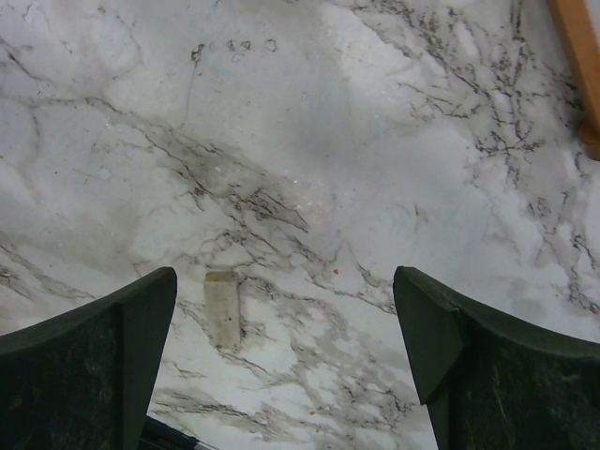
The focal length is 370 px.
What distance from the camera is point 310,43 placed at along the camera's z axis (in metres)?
0.18

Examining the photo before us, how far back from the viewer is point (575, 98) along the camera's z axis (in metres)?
0.19

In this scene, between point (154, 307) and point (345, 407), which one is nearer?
point (154, 307)

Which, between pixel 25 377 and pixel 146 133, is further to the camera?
pixel 146 133

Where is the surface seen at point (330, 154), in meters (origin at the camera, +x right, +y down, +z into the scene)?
(0.016, -0.039, 0.201)

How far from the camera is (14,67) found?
0.18m

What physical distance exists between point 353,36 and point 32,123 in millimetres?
170

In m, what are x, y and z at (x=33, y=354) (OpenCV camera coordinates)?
(-0.049, 0.024, 0.067)

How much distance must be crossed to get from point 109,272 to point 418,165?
19.8 cm

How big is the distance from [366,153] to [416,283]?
0.10 metres

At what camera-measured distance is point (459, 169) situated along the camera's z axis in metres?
0.21

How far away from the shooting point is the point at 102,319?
3.60 inches

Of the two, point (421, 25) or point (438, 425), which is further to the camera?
point (421, 25)

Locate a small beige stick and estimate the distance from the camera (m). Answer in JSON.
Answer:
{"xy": [222, 307], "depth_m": 0.230}

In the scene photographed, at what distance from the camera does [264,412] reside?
29.0 cm

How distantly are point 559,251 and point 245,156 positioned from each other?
203mm

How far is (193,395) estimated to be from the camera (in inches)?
11.03

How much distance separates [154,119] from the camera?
19.1cm
